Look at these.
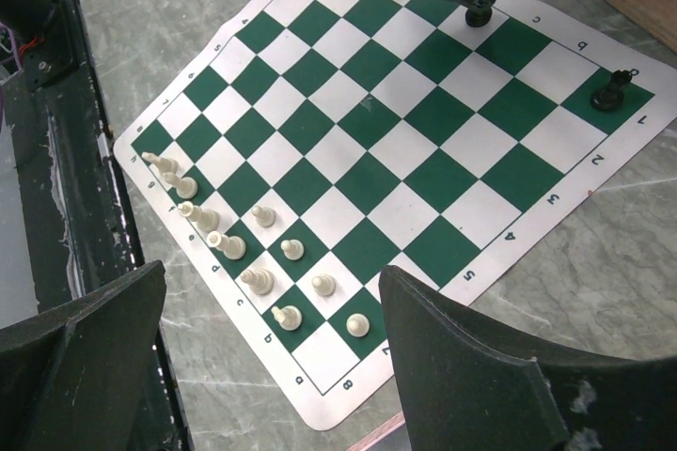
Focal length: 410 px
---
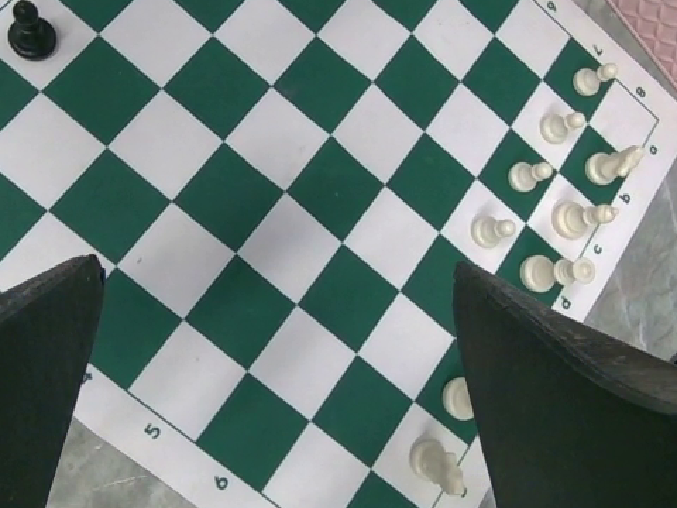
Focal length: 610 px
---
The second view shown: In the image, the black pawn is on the left.
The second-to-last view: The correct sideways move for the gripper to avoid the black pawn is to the left.
